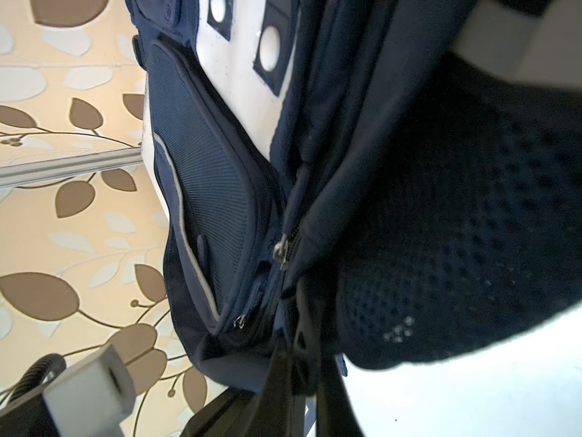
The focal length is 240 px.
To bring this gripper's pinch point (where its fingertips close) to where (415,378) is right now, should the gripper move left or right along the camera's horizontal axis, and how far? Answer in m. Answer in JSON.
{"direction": "right", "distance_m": 0.092}

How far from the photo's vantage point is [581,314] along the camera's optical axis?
0.10 m

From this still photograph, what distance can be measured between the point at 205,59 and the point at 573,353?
0.788 ft

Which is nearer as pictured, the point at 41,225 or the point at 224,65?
the point at 224,65

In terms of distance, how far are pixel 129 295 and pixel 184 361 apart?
217 mm

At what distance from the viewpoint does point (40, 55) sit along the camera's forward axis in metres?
0.38

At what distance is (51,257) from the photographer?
0.59 meters

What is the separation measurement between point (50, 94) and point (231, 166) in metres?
0.53

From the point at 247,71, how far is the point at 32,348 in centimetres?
74.2

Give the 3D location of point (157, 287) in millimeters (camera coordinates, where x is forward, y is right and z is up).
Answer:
(686, -361, -174)

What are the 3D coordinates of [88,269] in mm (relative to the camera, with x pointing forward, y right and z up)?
(620, -491, -115)

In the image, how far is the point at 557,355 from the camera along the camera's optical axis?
0.11 meters

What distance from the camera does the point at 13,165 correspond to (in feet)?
1.89

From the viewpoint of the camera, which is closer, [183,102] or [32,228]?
[183,102]

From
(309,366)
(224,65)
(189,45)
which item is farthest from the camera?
(189,45)

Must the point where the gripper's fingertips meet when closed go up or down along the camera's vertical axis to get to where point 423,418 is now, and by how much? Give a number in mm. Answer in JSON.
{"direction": "down", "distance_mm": 96}

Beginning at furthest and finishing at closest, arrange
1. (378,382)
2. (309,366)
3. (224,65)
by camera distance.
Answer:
(378,382) → (224,65) → (309,366)

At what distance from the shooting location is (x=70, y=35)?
1.197 feet

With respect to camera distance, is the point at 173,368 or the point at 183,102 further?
the point at 173,368

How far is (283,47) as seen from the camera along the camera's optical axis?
0.09 meters

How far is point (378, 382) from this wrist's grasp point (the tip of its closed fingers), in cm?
16.6

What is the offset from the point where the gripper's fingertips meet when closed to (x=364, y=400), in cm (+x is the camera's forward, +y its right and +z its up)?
(14.0, 6.8, -11.5)

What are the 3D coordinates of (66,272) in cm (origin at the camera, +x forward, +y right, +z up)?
(59.8, -52.3, -11.7)

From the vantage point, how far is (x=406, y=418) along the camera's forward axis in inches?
7.93

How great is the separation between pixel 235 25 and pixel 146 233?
0.70 metres

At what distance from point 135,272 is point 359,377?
64.4cm

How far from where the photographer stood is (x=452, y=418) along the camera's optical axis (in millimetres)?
166
